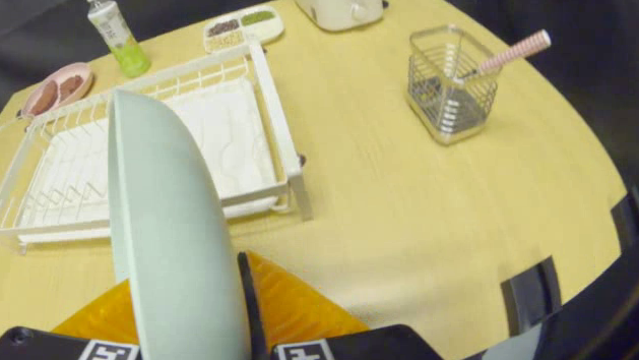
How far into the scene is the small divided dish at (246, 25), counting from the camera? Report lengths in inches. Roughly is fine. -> 23
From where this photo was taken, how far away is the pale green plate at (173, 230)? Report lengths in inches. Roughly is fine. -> 3
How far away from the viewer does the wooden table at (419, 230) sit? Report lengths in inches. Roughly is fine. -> 12
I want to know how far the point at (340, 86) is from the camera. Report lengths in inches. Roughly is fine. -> 18
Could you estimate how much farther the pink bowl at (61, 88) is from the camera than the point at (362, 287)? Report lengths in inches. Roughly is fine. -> 10
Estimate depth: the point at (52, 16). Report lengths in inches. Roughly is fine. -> 21
